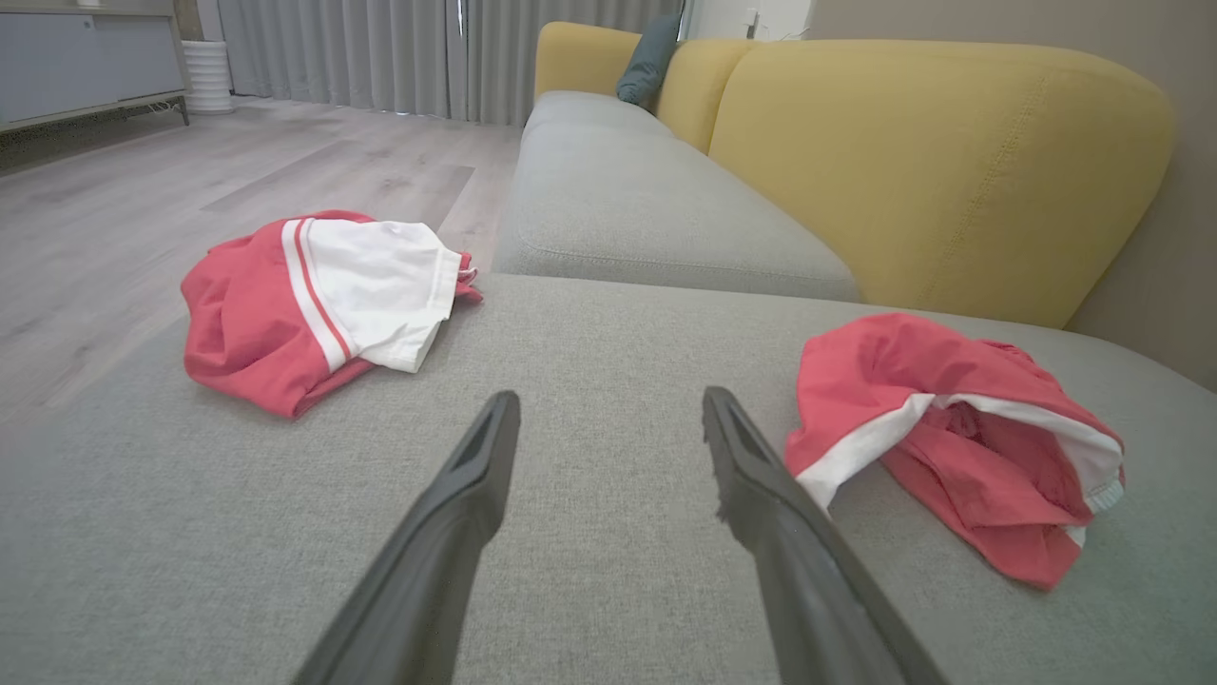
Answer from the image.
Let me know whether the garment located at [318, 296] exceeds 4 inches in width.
Yes

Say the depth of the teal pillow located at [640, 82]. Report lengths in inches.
85.7 inches

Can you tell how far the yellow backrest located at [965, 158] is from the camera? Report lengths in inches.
23.5 inches

